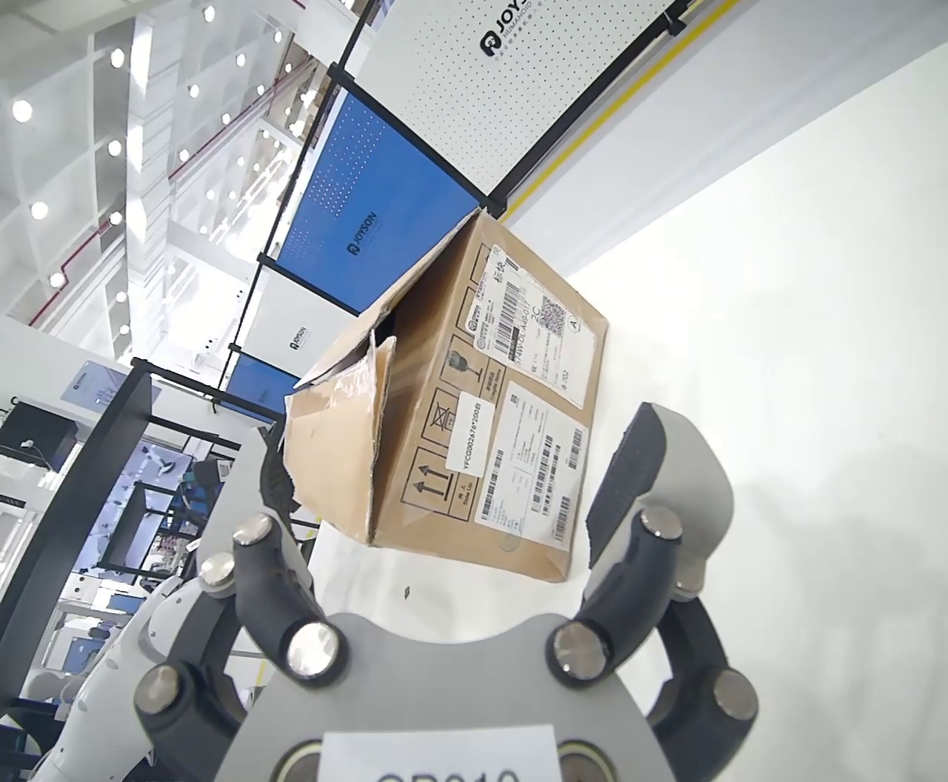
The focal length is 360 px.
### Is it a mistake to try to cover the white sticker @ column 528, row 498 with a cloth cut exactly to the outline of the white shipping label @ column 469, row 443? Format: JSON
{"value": "yes"}

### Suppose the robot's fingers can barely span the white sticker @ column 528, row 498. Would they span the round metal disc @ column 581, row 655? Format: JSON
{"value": "yes"}

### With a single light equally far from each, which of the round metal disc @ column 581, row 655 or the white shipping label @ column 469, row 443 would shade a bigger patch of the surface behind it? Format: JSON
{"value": "the white shipping label"}

